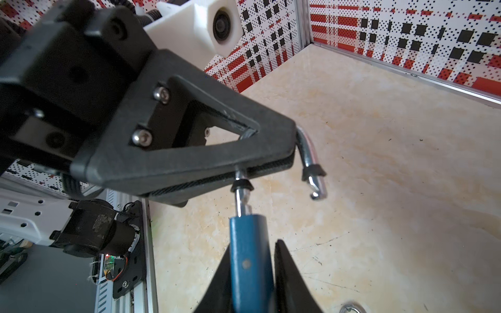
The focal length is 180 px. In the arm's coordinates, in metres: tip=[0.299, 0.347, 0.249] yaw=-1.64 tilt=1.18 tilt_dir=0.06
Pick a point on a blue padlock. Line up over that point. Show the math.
Blue padlock: at (249, 257)
Spot straight below the gripper: (251, 253)
Gap right in the image ≈ 0.010 m
Gap up in the image ≈ -0.008 m
Image right, in the arm's axes = (cos(yaw), sin(yaw)) = (cos(-1.64), sin(-1.64)) = (-0.069, -0.998)
Image up, in the arm's axes = (-sin(yaw), cos(yaw)) = (0.998, -0.069)
Move = gap right × image right + gap up × image up = 0.010 × (-0.069, -0.998) + (-0.008) × (0.998, -0.069) = (-0.009, -0.009) m
Goal = tip + move = (0.299, 0.347) + (-0.009, -0.009) = (0.290, 0.338) m
Distance to move = √((-0.009)² + (-0.009)²) = 0.013 m
Lined up before moving (within 0.02 m)? 0.013 < 0.02, so yes
